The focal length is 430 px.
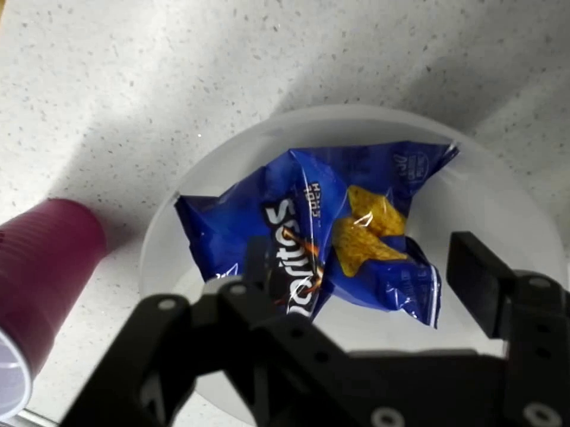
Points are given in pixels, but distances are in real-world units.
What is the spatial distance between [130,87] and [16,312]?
0.137 m

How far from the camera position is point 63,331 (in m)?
0.367

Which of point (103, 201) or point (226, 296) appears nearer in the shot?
point (226, 296)

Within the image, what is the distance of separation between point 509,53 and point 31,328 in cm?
28.0

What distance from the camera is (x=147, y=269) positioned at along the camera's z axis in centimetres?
21.6

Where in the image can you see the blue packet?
(246,219)

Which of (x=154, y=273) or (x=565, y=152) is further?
(x=565, y=152)

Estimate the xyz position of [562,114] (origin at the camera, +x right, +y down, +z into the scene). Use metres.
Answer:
(0.152, -0.054, 0.239)

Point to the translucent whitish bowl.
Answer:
(530, 219)

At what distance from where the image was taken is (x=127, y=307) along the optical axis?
34.5 centimetres

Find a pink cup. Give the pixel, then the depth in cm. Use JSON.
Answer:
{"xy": [37, 254], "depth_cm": 24.3}

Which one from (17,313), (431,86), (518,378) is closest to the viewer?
(518,378)

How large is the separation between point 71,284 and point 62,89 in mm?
119

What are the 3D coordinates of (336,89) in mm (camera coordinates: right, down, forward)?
(29, -70, 244)

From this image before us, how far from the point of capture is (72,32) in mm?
243

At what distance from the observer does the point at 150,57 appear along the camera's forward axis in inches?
9.66

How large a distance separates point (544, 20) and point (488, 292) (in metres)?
0.161

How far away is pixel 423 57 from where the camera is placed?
23.1 centimetres

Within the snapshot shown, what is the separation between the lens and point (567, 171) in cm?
25.4

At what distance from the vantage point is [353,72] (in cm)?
23.8
